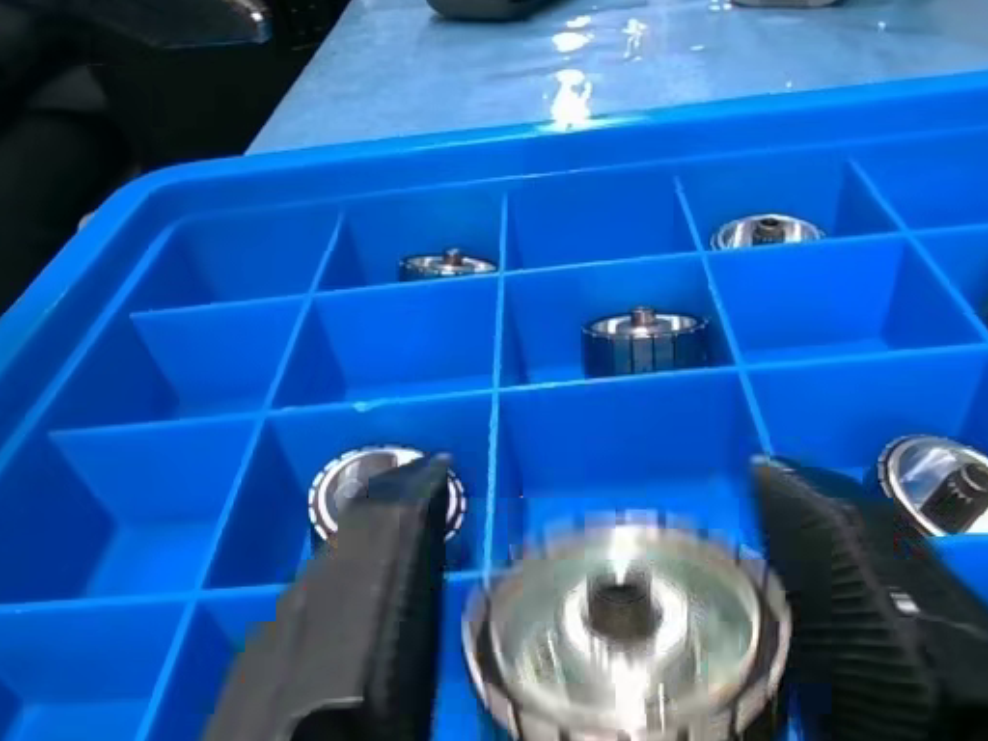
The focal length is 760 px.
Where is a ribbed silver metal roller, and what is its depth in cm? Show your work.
Location: (628, 647)
Endpoints: (477, 691), (784, 691)
Apparent size = 784 - 477 = 307 px
Actual size ≈ 3.1 cm
Distance from the camera = focal length × actual size / apparent size = 760 × 3.1 / 307 = 7.7 cm
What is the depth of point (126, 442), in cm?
17.2
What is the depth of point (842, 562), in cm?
7.8
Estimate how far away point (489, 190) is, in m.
0.225
